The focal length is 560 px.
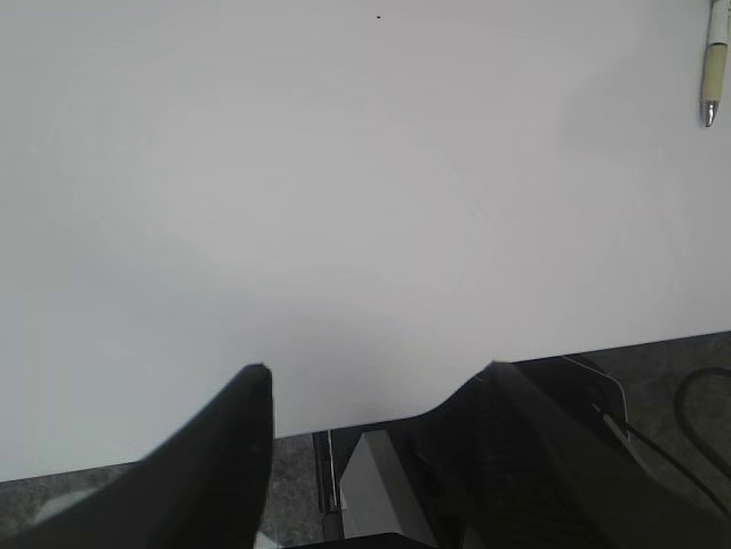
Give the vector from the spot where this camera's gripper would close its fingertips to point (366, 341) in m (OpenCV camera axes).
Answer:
(-0.002, 0.021, 0.228)

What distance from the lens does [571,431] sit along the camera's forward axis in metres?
0.089

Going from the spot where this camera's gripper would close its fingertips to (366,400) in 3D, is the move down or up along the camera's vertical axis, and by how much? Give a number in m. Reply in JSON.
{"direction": "down", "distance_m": 0.058}

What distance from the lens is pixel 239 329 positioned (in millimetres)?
339

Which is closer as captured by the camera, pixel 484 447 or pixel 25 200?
pixel 484 447

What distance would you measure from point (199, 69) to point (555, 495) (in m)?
0.324

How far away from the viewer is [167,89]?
1.105 ft

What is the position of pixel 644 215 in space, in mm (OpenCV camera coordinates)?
(182, -26, 370)

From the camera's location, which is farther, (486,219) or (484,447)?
(486,219)

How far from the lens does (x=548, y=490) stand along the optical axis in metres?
0.082

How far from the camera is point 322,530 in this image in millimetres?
1202

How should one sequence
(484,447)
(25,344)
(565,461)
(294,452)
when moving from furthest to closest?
(294,452) → (25,344) → (484,447) → (565,461)

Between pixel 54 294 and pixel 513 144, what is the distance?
0.292 meters

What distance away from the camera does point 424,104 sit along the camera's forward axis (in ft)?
1.162

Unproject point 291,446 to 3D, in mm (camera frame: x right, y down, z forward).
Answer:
(-159, 408, 1207)

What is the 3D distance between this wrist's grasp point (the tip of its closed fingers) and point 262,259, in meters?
0.233

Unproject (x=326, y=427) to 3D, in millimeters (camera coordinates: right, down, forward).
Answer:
(-25, 105, 345)

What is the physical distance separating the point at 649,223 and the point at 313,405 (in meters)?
0.246

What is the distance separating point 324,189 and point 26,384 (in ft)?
0.676

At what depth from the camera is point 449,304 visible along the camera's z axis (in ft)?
1.165

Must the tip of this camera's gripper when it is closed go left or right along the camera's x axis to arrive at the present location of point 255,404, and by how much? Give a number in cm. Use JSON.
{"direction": "left", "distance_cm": 2.2}

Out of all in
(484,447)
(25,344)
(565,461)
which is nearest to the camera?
(565,461)

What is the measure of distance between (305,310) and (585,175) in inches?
7.85

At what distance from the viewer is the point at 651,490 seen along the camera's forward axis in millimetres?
74

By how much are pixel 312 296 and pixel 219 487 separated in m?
0.263

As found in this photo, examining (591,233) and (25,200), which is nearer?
(25,200)

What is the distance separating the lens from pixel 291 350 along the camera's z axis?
34.3 centimetres
